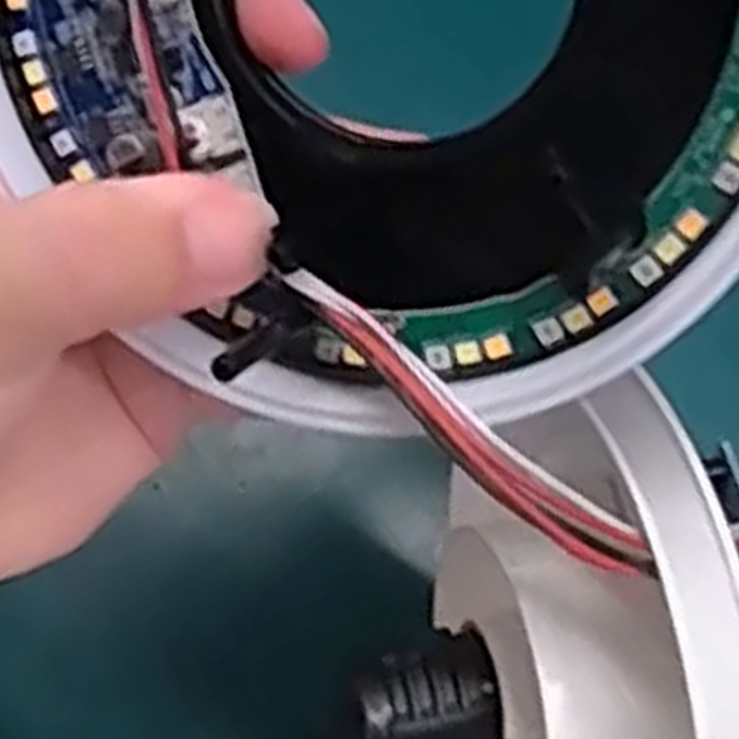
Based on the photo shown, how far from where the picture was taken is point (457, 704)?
240mm

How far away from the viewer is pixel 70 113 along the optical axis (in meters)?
0.22

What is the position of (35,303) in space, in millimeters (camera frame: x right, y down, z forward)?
(-47, -10, 197)

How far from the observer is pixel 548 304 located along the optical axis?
201 millimetres

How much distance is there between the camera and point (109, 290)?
197 millimetres

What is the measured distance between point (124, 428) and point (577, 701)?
88mm

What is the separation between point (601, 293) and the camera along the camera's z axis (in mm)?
197

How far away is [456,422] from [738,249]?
0.154ft

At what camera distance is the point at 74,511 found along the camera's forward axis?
240 mm

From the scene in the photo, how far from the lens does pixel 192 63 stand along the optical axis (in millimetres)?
210

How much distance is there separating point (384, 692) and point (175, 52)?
4.36 inches

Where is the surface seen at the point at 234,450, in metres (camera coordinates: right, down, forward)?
(-0.033, 0.020, 0.353)

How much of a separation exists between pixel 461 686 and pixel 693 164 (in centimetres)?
10.2

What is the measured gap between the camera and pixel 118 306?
0.20m

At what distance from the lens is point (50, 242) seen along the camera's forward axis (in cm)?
19.4

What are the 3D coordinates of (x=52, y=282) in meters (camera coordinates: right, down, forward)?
(-0.044, -0.012, 0.196)
